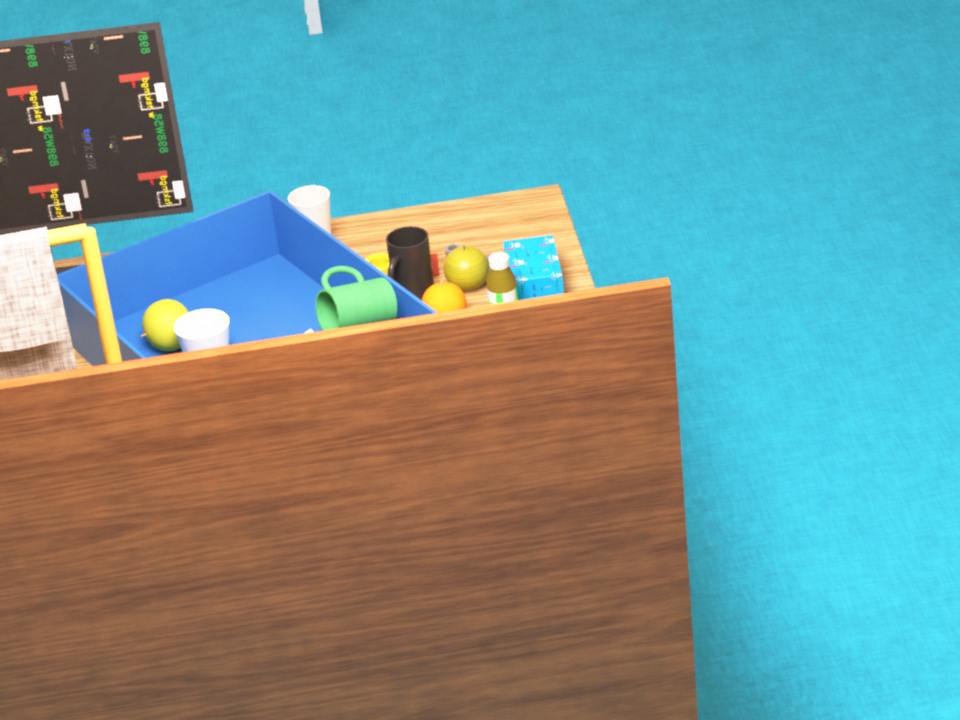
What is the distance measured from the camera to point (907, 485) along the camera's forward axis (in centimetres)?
453.7

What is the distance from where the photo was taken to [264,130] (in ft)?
19.451

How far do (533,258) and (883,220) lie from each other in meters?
1.538

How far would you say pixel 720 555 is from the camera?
441.8cm

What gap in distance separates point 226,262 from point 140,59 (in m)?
0.393

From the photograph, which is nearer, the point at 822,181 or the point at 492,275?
the point at 492,275

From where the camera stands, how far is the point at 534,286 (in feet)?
12.957

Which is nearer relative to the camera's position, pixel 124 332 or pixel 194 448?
pixel 194 448

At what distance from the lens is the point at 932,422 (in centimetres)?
469.2

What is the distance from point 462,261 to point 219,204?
1745 millimetres

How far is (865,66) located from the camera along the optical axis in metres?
5.912

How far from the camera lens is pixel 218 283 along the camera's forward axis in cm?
413.4

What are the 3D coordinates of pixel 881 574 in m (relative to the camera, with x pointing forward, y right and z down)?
(4.332, 0.689, 0.368)

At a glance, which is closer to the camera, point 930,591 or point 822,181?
point 930,591

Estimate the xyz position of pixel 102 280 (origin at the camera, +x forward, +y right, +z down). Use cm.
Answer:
(351.2, -52.5, -11.1)

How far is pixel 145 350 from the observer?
3982 mm

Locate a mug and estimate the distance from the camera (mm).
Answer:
(410,259), 3984 mm

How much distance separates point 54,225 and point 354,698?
1.004 m
